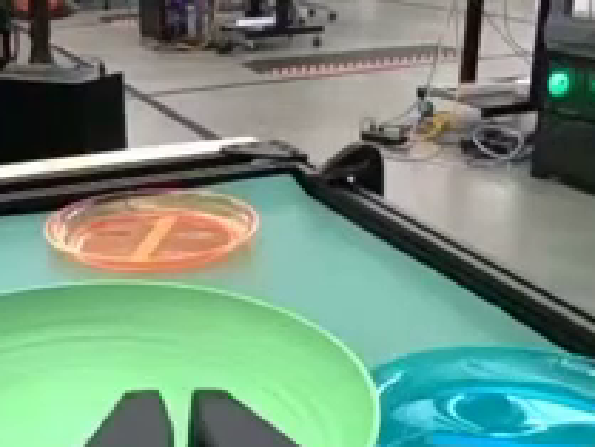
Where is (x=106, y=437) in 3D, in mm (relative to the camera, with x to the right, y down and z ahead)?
(-18, 20, 86)

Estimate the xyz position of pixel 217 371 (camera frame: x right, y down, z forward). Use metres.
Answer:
(-0.040, 0.073, 0.459)

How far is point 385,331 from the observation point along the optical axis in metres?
0.533

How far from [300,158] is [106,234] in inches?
9.24

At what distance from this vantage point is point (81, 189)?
2.519ft

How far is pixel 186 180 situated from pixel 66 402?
0.413 metres

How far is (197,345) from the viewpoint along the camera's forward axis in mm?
473

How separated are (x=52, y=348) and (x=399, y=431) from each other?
177 mm

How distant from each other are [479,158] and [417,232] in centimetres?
372.0

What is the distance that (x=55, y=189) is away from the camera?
760 mm

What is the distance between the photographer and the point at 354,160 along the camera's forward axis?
2.637ft

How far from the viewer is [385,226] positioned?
0.674 metres

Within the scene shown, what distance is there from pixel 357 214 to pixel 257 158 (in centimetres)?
17.2

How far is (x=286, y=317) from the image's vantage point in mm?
462

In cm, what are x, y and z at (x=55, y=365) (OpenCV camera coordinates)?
(-12.2, 7.2, 45.3)

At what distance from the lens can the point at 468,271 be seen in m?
0.597

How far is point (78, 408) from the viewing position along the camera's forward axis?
1.390 feet
